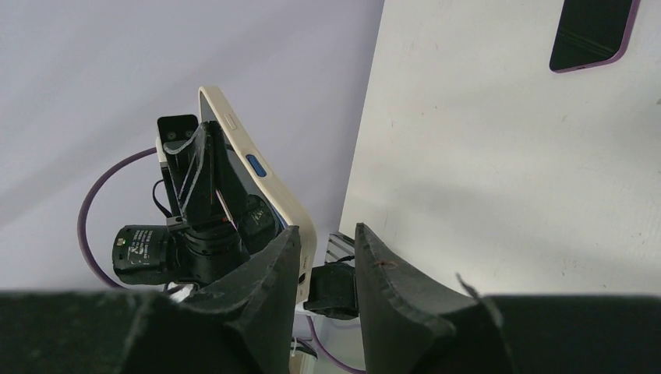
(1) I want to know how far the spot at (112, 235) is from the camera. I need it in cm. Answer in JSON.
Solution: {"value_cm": 68.8}
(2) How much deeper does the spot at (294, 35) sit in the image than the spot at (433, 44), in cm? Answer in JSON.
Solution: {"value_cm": 17.7}
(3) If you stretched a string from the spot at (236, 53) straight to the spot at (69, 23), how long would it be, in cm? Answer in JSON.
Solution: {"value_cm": 30.5}
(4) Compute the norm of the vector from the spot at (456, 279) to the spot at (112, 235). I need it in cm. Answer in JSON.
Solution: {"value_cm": 66.3}
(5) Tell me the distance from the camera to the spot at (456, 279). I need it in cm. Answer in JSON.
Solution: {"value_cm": 44.2}
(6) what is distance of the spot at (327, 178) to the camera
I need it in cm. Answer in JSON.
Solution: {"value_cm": 83.1}
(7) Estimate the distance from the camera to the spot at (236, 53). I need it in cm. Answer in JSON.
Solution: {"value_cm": 73.1}
